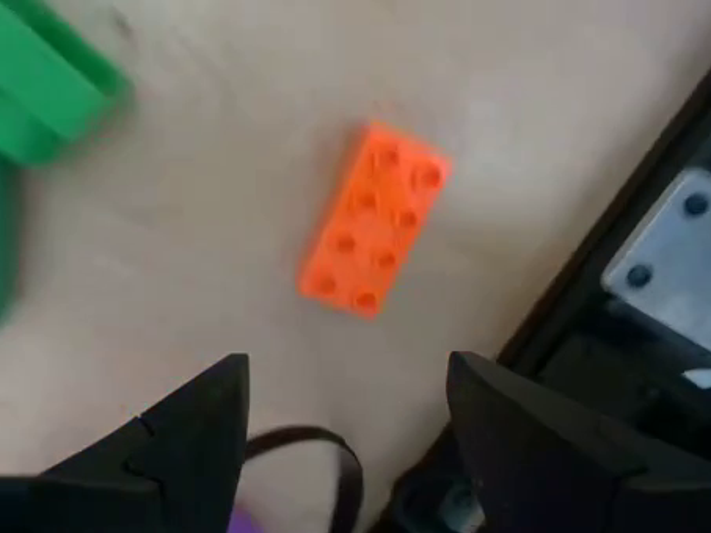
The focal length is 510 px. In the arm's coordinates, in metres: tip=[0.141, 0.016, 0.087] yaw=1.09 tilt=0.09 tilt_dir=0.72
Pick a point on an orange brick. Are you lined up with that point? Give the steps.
Orange brick: pixel (372, 218)
Spot straight below the gripper: (309, 256)
Error right in the picture: about 0.021 m
Error up in the picture: about 0.013 m
Picture right, in the arm's axes = (cos(yaw), sin(yaw)) = (cos(1.09), sin(1.09)) = (0.462, 0.887)
Picture up, in the arm's axes = (-sin(yaw), cos(yaw)) = (-0.887, 0.462)
Move = error right * picture right + error up * picture up = 0.021 * (0.462, 0.887) + 0.013 * (-0.887, 0.462) = (-0.002, 0.025) m
Target = tip + move = (0.141, 0.016) + (-0.002, 0.025) = (0.139, 0.041) m
Length of the move = sqrt((-0.002)^2 + 0.025^2) = 0.025 m
Lined up (within 0.02 m)? 0.025 >= 0.02, so no
